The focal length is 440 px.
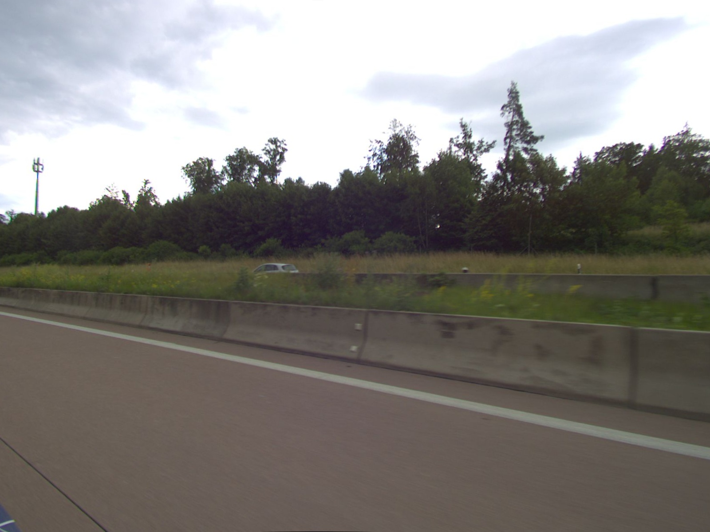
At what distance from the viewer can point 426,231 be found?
4796 cm

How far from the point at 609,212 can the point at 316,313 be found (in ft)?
127

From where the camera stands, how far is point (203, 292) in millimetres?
10130

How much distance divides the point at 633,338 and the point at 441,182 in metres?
44.7

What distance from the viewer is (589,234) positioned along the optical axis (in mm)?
38985

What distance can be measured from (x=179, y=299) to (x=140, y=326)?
5.26 feet

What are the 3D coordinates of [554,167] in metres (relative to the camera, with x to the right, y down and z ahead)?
(17.79, -8.59, 41.25)

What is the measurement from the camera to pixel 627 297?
6850 mm

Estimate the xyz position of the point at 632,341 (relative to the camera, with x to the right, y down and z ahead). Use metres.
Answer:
(2.96, 0.79, 4.99)

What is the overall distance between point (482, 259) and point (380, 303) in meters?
28.6

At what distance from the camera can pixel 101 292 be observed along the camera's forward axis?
43.1 ft

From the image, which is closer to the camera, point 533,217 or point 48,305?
point 48,305

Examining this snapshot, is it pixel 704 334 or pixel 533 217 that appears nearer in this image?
pixel 704 334

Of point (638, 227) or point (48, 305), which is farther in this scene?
point (638, 227)

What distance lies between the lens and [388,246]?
4069 cm

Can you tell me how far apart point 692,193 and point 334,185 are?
125ft

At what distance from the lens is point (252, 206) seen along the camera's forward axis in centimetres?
6606

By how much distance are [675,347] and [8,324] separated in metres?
15.2

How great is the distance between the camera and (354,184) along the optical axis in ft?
168

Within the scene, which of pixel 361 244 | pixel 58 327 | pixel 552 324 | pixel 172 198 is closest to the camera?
pixel 552 324

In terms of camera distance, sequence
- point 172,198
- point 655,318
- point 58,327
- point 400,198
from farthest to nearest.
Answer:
point 172,198 → point 400,198 → point 58,327 → point 655,318

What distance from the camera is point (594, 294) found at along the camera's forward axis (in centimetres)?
718

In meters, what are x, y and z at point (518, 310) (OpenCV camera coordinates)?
(2.28, 0.61, 6.41)
